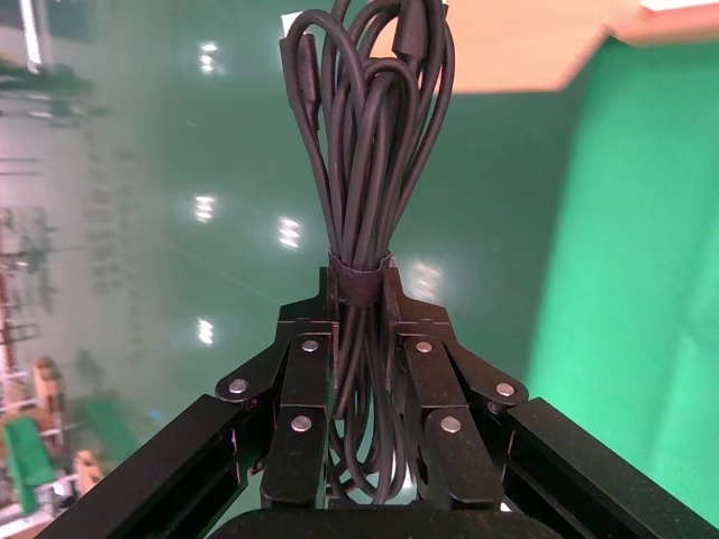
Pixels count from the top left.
Q: Which is further off, the spot at (525, 256) or the spot at (689, 307)?
A: The spot at (525, 256).
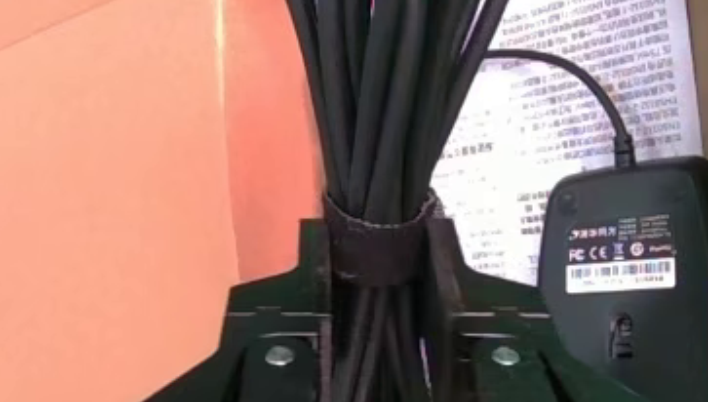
Q: Which is further off, the mouse at pixel (644, 299) or the spot at (539, 385)?
A: The mouse at pixel (644, 299).
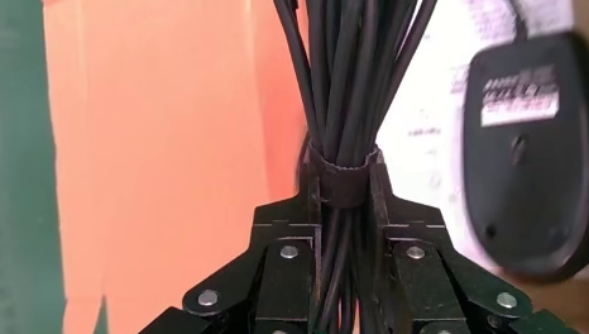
Q: Which is further off, the mouse at pixel (535, 160) or the spot at (463, 89)?
A: The spot at (463, 89).
